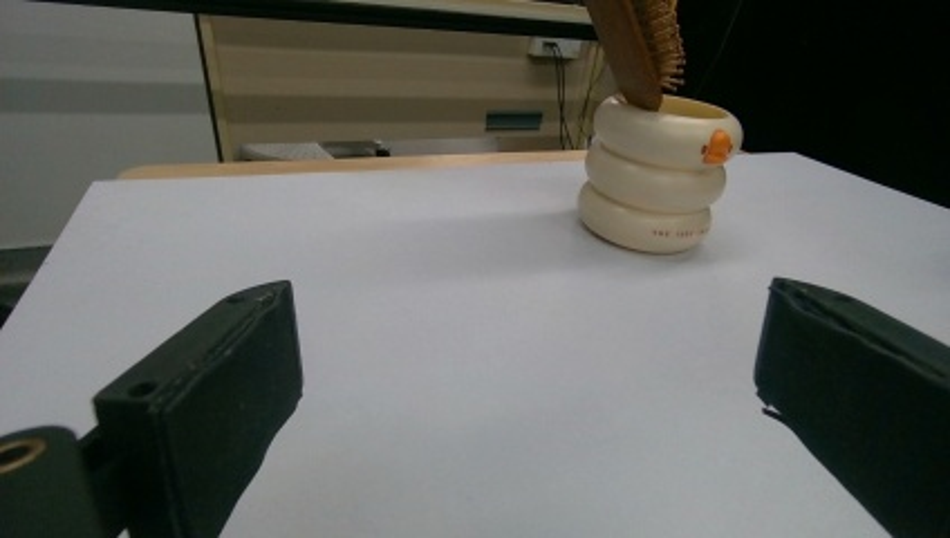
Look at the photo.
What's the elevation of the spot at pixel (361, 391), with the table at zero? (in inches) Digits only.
0.0
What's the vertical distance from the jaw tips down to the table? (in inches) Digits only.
3.8
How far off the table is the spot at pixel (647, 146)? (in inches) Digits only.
3.1
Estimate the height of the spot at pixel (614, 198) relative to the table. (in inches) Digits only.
1.4
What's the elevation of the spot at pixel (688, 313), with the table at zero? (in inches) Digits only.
0.0
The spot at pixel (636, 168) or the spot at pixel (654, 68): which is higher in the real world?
spot at pixel (654, 68)
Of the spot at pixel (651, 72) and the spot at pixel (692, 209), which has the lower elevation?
spot at pixel (692, 209)
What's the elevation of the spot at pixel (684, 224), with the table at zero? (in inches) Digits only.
1.1
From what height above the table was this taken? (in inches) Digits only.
6.2
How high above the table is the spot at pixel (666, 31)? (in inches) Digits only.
5.7
